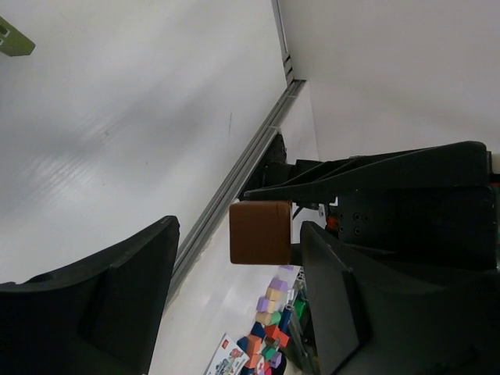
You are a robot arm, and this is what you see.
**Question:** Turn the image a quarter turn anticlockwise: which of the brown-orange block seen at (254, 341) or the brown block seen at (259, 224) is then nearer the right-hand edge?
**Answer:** the brown-orange block

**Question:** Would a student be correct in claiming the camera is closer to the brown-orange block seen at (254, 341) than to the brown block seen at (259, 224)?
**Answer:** no

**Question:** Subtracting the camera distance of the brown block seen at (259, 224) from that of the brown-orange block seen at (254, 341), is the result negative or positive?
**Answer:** positive

